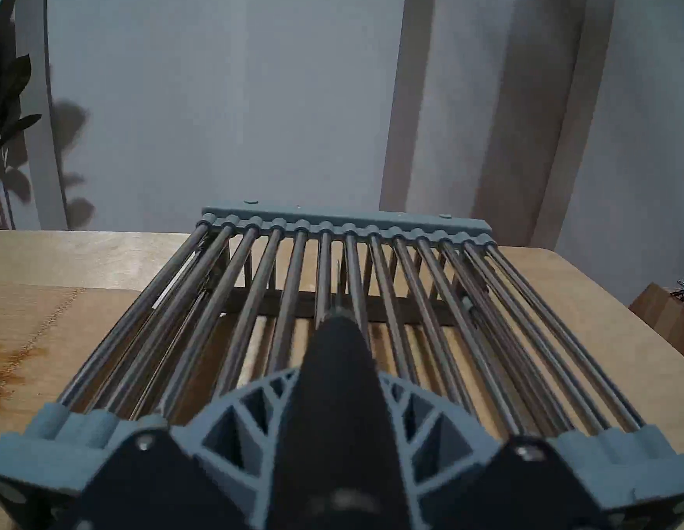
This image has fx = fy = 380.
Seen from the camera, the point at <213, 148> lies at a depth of 1.45 meters.
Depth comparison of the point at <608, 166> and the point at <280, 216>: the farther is the point at <608, 166>.
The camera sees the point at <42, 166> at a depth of 1.30 meters.
